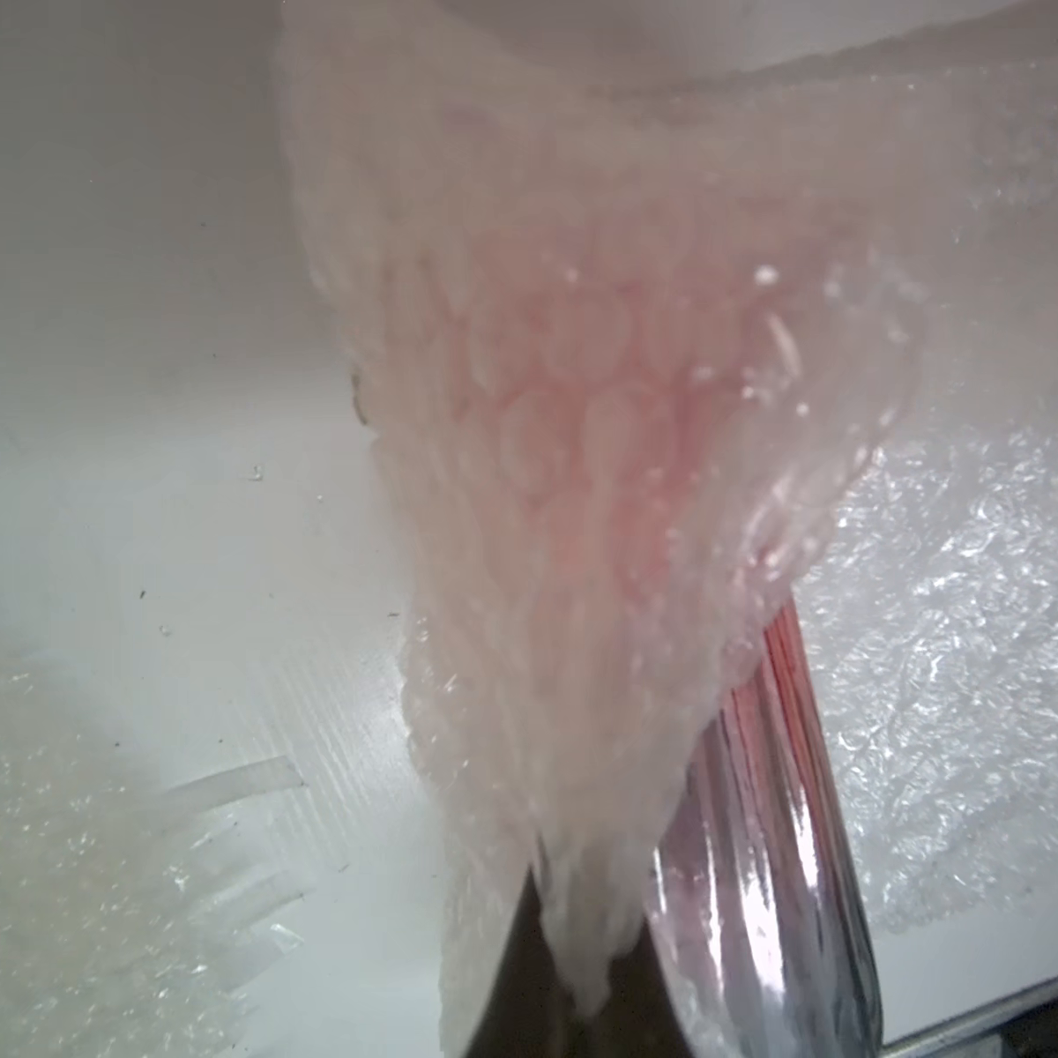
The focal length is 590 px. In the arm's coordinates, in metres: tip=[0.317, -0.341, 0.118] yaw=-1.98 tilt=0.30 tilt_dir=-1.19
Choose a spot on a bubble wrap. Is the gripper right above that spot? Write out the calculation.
Bubble wrap: pixel (1052, 288)
Spot straight below the gripper: (513, 611)
Error right in the picture ≈ 0.180 m
Error up in the picture ≈ 0.095 m
Picture right, in the arm's axes = (cos(yaw), sin(yaw)) = (cos(-1.98), sin(-1.98)) = (-0.398, -0.917)
Picture up, in the arm's axes = (-sin(yaw), cos(yaw)) = (0.917, -0.398)
Move = error right × picture right + error up × picture up = 0.180 × (-0.398, -0.917) + 0.095 × (0.917, -0.398) = (0.015, -0.203) m
Target = tip + move = (0.317, -0.341) + (0.015, -0.203) = (0.332, -0.544) m
Length of the move = √(0.015² + (-0.203)²) = 0.204 m
Lined up (within 0.02 m)? 0.204 ≥ 0.02, so no
